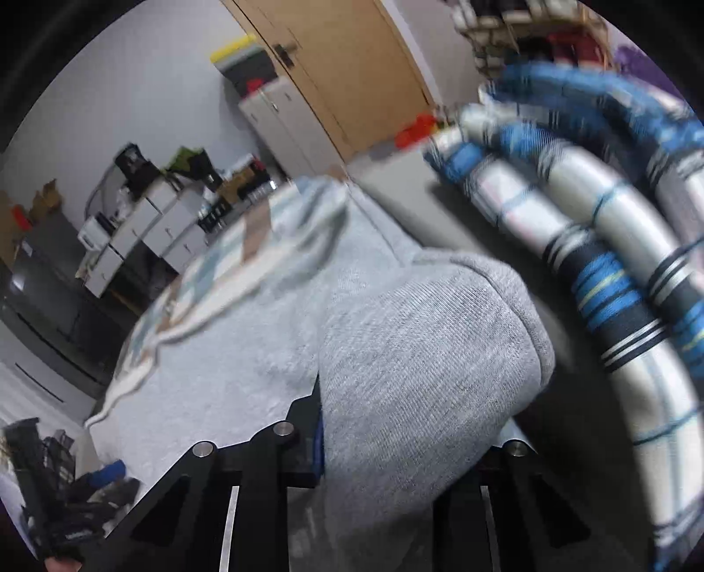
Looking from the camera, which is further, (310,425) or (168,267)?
(168,267)

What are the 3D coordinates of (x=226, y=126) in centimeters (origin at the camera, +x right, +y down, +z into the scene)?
(-75.5, -101.2, 119.1)

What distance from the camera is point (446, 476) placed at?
56 millimetres

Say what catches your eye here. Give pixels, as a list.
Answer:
- blue-and-white plaid cloth (616, 264)
- grey ribbed sweatshirt cuff (431, 352)

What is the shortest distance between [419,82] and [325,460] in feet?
6.471

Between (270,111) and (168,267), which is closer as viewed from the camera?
(270,111)

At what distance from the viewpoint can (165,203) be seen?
3.388ft

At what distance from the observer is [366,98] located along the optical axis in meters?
1.332

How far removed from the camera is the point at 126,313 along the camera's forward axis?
1.285 metres

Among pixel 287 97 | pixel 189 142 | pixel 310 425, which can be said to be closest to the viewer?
pixel 310 425

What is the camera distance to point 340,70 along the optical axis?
1.168m

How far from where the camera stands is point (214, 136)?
1.199 meters

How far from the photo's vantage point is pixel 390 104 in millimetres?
1386

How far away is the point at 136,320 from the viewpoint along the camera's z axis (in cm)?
135.8

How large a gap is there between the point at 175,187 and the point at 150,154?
44.4cm

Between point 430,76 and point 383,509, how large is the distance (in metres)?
1.969

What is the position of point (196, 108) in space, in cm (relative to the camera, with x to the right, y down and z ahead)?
(-92.0, -109.8, 104.3)

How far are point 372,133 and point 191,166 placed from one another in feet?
3.638
